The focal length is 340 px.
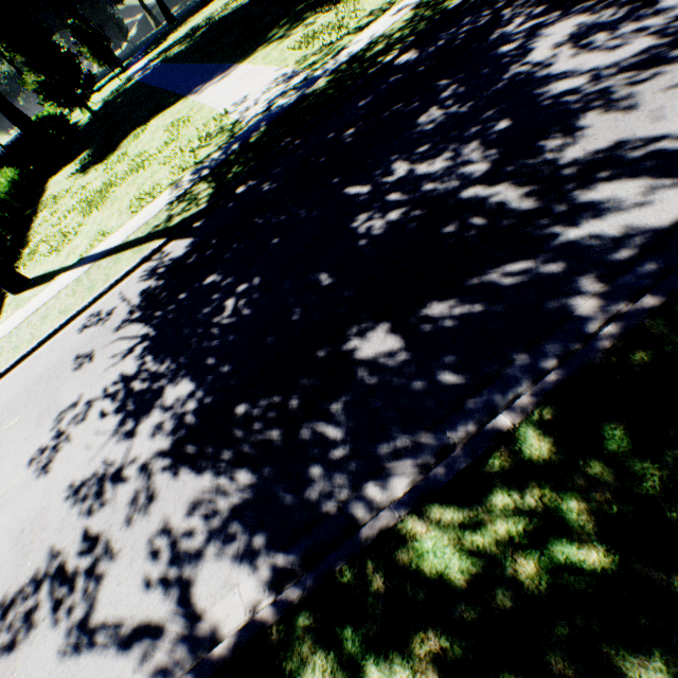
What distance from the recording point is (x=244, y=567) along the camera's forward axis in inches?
143

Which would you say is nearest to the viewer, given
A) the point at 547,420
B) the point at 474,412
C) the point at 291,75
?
the point at 547,420

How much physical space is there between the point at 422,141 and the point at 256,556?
7229mm

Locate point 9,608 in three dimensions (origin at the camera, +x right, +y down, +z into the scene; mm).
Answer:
(-4571, 3734, 4695)

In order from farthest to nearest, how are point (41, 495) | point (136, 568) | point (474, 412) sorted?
point (41, 495) → point (136, 568) → point (474, 412)

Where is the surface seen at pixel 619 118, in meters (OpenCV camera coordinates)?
(3.92, -3.09, 4.74)

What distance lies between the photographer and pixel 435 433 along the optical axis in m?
3.53

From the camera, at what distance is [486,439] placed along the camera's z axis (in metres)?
3.19

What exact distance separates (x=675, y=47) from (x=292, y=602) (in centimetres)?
884

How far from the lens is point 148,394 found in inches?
234

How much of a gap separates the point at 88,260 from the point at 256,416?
10082mm

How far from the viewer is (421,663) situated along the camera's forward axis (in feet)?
8.39

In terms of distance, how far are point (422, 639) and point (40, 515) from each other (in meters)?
6.15

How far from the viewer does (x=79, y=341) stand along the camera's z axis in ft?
27.1

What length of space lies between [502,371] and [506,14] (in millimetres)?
9244

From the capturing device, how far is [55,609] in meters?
4.37

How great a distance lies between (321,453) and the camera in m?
3.95

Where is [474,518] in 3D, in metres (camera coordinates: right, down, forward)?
(1.15, 1.54, 2.90)

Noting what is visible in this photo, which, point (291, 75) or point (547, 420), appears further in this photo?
point (291, 75)

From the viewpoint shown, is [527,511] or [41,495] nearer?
[527,511]

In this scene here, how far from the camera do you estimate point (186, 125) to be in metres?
15.3

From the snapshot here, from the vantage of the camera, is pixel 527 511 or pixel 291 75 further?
pixel 291 75

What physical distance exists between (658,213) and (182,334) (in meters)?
7.21
